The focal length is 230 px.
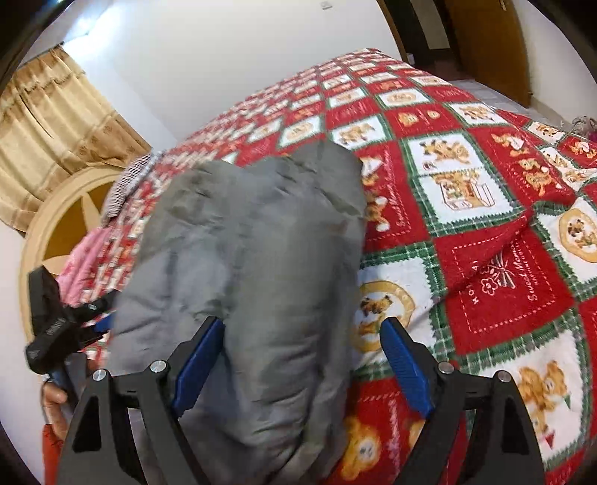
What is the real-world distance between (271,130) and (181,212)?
36.5 cm

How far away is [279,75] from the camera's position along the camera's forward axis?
61.62 inches

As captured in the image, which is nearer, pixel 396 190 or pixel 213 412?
pixel 213 412

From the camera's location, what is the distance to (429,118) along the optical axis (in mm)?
234

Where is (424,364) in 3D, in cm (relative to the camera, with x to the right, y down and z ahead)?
(4.6, 4.0, 7.0)

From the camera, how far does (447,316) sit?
120mm

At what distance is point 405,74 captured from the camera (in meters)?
0.37

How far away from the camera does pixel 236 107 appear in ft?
3.30

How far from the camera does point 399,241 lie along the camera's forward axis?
16.7cm

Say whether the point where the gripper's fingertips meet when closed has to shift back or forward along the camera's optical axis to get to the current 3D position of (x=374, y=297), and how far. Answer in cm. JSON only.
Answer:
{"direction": "forward", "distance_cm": 2.4}

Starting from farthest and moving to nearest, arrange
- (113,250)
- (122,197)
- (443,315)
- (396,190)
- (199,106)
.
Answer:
1. (199,106)
2. (122,197)
3. (113,250)
4. (396,190)
5. (443,315)

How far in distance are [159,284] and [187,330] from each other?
4.3 centimetres

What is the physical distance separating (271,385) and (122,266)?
0.62m

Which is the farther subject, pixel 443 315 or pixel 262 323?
pixel 443 315

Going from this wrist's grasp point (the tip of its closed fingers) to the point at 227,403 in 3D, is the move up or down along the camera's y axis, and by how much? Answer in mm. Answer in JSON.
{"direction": "down", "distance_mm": 35}

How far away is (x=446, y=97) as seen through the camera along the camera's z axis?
0.826 feet

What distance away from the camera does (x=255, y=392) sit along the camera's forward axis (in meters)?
0.09

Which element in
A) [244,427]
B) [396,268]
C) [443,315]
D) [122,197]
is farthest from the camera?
[122,197]

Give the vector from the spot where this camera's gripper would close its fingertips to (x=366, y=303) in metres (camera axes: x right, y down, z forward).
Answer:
(0.045, -0.004, 0.024)

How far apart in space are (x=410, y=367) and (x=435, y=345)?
0.06 meters

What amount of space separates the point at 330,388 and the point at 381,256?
0.348 ft

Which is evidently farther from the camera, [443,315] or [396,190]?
[396,190]

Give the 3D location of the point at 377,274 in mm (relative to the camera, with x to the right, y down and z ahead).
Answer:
(56, 13, 161)

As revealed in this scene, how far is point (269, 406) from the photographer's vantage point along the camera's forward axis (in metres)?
0.09

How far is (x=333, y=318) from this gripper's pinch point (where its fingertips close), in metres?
0.02

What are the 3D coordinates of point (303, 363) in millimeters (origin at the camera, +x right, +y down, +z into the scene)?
(1, 49, 96)

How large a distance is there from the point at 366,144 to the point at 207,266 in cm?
23.7
